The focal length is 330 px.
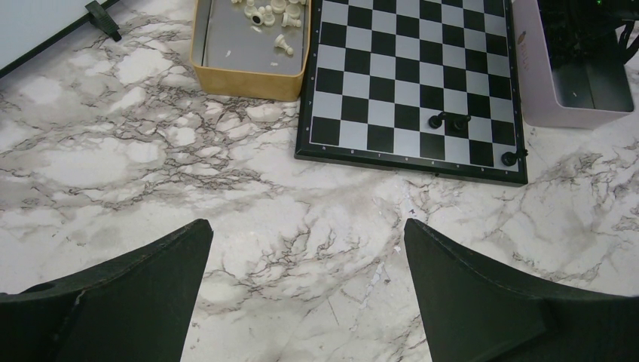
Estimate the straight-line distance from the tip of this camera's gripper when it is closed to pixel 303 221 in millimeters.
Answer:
203

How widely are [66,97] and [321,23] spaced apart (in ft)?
0.963

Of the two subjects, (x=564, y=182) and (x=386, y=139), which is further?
(x=564, y=182)

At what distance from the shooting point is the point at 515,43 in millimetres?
441

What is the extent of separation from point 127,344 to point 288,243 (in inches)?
10.22

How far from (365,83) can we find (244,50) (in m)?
0.148

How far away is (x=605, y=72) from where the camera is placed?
0.443 meters

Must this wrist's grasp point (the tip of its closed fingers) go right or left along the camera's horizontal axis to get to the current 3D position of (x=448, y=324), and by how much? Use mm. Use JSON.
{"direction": "right", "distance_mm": 46}

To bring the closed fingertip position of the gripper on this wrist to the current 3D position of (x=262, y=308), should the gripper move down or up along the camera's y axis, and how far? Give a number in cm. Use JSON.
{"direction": "down", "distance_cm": 10.3}

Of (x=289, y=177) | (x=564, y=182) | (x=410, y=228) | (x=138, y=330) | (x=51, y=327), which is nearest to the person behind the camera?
(x=51, y=327)

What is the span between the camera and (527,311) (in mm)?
62

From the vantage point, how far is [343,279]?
343 mm

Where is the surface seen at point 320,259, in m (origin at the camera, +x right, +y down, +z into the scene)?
(-0.002, 0.078, 0.344)

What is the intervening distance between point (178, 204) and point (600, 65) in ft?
1.901

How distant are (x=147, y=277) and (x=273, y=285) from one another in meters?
0.248

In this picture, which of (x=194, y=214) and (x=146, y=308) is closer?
(x=146, y=308)

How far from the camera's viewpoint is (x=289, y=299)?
0.329 meters

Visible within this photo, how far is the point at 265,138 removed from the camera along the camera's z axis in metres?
0.366

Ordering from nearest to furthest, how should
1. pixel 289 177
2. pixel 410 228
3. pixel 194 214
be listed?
1. pixel 410 228
2. pixel 194 214
3. pixel 289 177

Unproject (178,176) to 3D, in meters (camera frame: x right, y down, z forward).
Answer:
(-0.151, -0.008, 0.340)

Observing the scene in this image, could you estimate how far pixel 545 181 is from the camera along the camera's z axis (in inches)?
16.30

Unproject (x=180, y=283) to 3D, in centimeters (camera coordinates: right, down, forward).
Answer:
(-5.1, 3.5, 11.6)

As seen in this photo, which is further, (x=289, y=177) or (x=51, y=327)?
(x=289, y=177)

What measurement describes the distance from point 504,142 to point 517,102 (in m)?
0.063

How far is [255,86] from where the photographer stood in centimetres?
35.2

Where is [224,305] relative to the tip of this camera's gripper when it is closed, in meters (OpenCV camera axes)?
(-0.088, 0.099, 0.169)

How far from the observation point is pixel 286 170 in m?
0.361
